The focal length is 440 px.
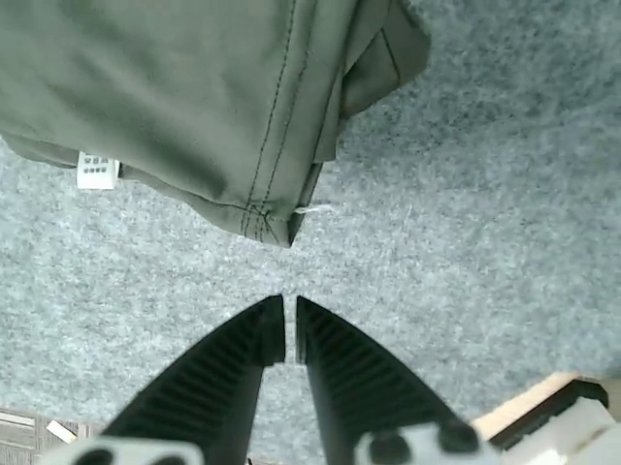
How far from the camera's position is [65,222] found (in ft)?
0.634

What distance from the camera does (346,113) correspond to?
6.26 inches

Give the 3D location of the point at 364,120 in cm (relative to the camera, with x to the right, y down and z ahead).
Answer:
(2.1, -4.4, 17.0)

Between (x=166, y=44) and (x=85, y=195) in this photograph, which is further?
(x=85, y=195)

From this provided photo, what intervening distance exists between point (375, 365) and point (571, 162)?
127 mm

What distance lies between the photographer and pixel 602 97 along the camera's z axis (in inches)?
6.41

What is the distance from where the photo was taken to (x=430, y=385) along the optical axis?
212 millimetres

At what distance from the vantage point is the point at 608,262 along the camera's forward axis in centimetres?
18.4

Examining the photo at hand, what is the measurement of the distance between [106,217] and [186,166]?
0.060 meters

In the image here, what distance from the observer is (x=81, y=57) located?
123 millimetres

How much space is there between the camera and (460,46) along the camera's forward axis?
0.159 m

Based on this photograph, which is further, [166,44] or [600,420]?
[600,420]

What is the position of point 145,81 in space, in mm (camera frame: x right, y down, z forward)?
(-49, -45, 131)

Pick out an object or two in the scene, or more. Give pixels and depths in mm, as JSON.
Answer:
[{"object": "crumpled olive shirt", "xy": [195, 97], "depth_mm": 137}]

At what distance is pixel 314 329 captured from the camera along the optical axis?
117 millimetres

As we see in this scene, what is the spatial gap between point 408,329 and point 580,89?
0.390 feet

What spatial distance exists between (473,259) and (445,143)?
0.170 ft
